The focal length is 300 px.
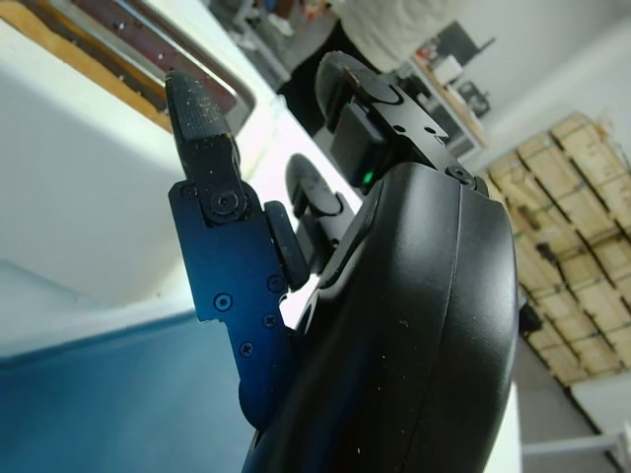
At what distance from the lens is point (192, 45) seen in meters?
0.187

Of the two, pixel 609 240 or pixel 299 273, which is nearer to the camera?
pixel 299 273

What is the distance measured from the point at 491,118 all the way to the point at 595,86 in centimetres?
83.4

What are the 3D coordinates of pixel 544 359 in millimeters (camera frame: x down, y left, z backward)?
(1243, -2329, -2875)

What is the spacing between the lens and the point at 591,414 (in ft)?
8.659

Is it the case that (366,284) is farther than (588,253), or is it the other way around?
(588,253)

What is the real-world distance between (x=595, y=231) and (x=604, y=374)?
130.8cm

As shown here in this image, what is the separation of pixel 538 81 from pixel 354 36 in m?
2.810

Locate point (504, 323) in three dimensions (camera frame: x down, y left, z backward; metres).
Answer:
(0.019, -0.041, -0.062)

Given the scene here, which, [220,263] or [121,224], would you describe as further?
[121,224]

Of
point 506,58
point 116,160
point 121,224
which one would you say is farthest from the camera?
point 506,58

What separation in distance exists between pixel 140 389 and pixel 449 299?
230mm

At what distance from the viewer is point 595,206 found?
8.296 ft

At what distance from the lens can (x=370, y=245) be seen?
0.067 meters

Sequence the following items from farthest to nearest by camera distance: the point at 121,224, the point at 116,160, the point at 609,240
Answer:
1. the point at 609,240
2. the point at 121,224
3. the point at 116,160

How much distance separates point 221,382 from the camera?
0.243 m

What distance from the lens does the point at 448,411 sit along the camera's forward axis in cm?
5.4

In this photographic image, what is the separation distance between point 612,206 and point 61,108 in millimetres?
3568

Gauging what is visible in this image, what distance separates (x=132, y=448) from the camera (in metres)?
0.191

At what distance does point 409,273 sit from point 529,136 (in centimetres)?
364.8

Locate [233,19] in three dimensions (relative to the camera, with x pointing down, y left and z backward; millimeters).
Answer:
(-1837, 637, -2545)

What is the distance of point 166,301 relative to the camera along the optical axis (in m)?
0.248

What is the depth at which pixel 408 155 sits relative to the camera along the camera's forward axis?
0.322 feet
